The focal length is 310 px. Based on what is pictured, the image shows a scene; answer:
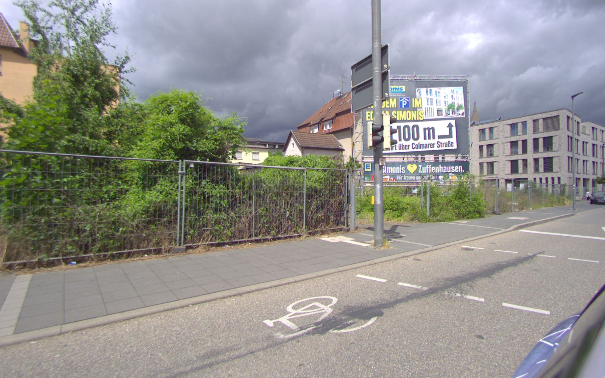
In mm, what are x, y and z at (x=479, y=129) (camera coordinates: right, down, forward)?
(36905, -10908, 63745)

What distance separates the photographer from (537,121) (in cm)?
5483

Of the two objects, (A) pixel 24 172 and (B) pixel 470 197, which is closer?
(A) pixel 24 172

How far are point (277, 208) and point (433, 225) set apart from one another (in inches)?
255

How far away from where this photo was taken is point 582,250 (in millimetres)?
7550

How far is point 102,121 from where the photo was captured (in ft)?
24.8

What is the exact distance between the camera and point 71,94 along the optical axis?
8.33 m

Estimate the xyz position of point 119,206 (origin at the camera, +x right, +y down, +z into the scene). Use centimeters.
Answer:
(-421, 49, 738)

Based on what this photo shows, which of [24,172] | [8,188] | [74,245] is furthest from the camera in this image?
[24,172]

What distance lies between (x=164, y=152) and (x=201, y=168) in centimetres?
99

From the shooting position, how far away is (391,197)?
14.4 m

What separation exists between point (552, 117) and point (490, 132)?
10.3 metres

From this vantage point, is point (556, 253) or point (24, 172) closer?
point (24, 172)

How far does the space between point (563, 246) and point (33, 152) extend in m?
12.3

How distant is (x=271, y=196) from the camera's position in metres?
8.45

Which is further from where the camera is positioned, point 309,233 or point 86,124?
point 309,233

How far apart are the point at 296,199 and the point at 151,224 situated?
3.78 m

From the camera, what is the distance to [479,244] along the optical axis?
8.20 m

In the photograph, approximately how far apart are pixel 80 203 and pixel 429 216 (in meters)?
12.3

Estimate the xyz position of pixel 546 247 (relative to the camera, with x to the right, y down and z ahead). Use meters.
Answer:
(6.27, 1.52, 7.92)

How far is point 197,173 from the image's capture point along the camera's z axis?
7880 mm

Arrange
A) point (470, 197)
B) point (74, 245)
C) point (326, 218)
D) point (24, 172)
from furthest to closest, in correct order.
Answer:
point (470, 197) → point (326, 218) → point (24, 172) → point (74, 245)

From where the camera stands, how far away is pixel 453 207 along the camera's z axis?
13.8 metres
